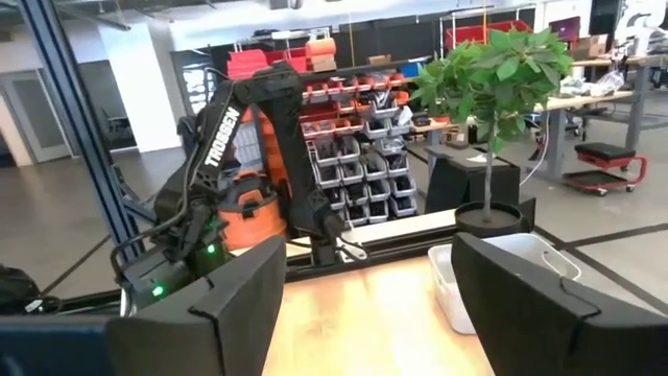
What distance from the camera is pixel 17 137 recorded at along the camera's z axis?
4707mm

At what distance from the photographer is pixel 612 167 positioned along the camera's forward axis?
2.684m

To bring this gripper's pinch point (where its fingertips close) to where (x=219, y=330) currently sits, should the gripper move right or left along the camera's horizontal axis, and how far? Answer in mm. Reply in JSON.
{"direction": "left", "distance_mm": 31}

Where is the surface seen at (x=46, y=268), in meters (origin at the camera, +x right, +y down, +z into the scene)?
(-2.316, 0.633, 2.680)

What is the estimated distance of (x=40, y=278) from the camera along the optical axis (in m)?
2.546

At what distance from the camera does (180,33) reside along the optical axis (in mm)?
4668

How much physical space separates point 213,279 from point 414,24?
16.318ft

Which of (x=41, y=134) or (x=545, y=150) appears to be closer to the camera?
(x=545, y=150)

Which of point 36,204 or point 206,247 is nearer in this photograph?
point 206,247

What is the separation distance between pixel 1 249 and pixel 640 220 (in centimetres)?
530.4

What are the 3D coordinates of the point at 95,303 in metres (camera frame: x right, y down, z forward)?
(-0.490, 0.232, 0.682)

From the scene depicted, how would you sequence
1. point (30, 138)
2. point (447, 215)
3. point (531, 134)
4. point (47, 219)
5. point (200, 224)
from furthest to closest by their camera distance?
point (30, 138)
point (531, 134)
point (47, 219)
point (447, 215)
point (200, 224)

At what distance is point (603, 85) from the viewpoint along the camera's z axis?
2561 millimetres

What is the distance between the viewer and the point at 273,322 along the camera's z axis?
0.303ft

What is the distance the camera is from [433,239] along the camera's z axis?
0.751 metres

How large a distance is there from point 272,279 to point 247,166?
267.0 cm

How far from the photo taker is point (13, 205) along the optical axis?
177.91 inches

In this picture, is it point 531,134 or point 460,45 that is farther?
point 531,134

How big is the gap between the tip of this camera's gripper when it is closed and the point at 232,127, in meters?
0.428

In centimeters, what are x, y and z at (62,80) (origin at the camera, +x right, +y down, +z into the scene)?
(-42.5, -16.9, 52.0)

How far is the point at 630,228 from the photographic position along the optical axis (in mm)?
2163

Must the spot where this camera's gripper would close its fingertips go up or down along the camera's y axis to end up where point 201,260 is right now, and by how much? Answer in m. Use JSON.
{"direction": "down", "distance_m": 0.078}

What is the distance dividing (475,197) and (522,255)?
47.59 inches

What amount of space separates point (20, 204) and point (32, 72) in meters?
1.795

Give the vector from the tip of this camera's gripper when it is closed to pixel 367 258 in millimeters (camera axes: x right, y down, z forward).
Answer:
(57, 124, 595)

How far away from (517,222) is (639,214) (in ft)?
8.059

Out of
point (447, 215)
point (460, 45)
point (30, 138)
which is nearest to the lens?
point (460, 45)
